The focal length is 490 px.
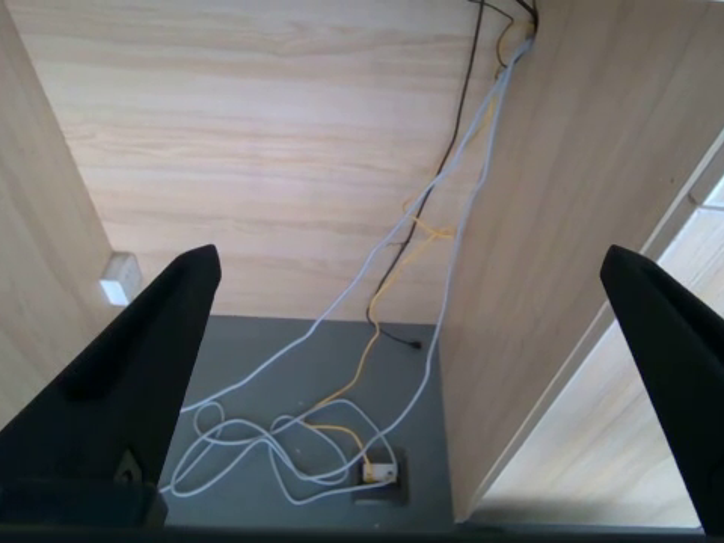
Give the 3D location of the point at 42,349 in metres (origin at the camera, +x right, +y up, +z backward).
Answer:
(-0.524, -0.129, -0.870)

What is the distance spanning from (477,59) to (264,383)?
2.492ft

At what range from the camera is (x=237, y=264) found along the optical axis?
1109mm

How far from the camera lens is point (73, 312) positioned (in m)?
0.947

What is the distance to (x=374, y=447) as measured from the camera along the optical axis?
3.407ft

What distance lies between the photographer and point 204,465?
39.99 inches

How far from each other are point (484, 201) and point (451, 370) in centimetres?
36.7

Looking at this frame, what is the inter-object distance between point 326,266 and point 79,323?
477mm

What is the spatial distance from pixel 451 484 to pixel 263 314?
0.565 metres

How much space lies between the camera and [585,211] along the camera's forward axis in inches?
20.57

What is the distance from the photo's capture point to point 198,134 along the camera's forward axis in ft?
2.918

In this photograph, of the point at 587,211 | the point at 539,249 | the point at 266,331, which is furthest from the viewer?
the point at 266,331

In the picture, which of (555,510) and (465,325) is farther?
(465,325)

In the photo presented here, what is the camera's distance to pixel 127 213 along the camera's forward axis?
102.1 centimetres

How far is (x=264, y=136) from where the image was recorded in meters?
0.885

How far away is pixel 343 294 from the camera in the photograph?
116.6 cm

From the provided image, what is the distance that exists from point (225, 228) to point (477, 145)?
1.673 ft

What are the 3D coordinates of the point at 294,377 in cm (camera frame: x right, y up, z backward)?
(-14.4, -23.4, -112.6)

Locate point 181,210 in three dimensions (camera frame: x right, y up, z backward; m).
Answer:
(-0.344, 0.115, -1.008)

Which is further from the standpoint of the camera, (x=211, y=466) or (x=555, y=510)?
(x=211, y=466)

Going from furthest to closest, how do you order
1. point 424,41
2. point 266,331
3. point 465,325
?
1. point 266,331
2. point 465,325
3. point 424,41

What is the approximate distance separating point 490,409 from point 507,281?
20.5 cm
